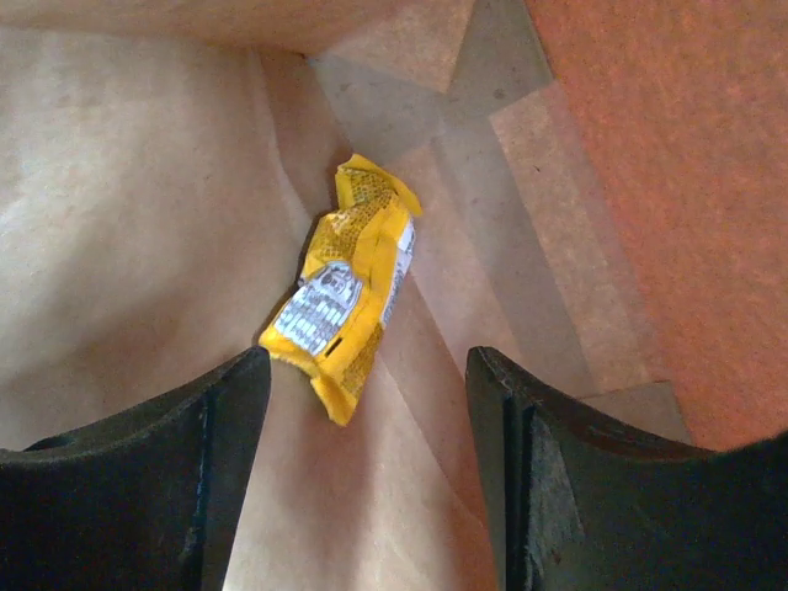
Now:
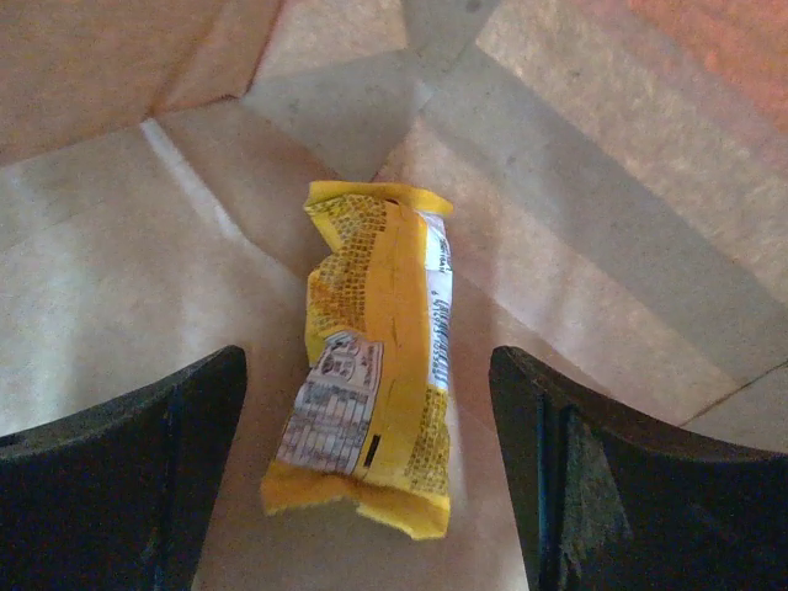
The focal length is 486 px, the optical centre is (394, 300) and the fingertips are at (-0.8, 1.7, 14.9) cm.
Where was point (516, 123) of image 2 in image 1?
[489, 179]
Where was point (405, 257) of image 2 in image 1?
[389, 233]
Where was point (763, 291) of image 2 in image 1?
[580, 350]
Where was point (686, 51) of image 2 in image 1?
[600, 190]
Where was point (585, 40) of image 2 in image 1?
[552, 152]
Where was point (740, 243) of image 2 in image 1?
[580, 315]
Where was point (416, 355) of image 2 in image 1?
[379, 298]
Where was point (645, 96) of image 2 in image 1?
[569, 203]
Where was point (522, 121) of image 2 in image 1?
[493, 180]
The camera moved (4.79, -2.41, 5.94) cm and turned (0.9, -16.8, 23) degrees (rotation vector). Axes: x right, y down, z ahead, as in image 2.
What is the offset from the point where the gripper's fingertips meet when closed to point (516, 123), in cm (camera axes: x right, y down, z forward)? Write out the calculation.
In image 1: (489, 179)
Lens distortion: small
With the camera's turn undone = (489, 179) rotated by (-0.9, 16.8, -23) degrees = (584, 117)
Parallax in x = 584 - 516 = 68 px
Pixels from centre = 584 - 394 = 190 px
Depth = (focal length · move right - pixels from centre · move ahead) / parallax = (486 · 4.79 - 190 · 5.94) / 68 = (2327.94 - 1128.6) / 68 = 1199.34 / 68 = 17.6 cm
Right of the camera = (x - centre x) · depth / focal length = (516 - 394) · 17.6 / 486 = 4.4 cm
Down from the camera = (y - centre y) · depth / focal length = (123 - 300) · 17.6 / 486 = -6.4 cm
Offset = (right, down, depth) - fingertips = (4.4, -6.4, 17.6) - (-0.8, 1.7, 14.9) = (5.2, -8.1, 2.7) cm
If I closed now, would that point be between the fingertips? no
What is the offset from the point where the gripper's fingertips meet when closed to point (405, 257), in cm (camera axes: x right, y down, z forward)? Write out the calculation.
In image 1: (389, 233)
Lens distortion: small
With the camera's turn undone = (389, 233) rotated by (-0.9, 16.8, -23) degrees = (505, 217)
Parallax in x = 505 - 405 = 100 px
Pixels from centre = 505 - 394 = 111 px
Depth = (focal length · move right - pixels from centre · move ahead) / parallax = (486 · 4.79 - 111 · 5.94) / 100 = (2327.94 - 659.34) / 100 = 1668.6 / 100 = 16.7 cm
Right of the camera = (x - centre x) · depth / focal length = (405 - 394) · 16.7 / 486 = 0.4 cm
Down from the camera = (y - centre y) · depth / focal length = (257 - 300) · 16.7 / 486 = -1.5 cm
Offset = (right, down, depth) - fingertips = (0.4, -1.5, 16.7) - (-0.8, 1.7, 14.9) = (1.2, -3.2, 1.8) cm
If I closed now, would that point be between the fingertips? no
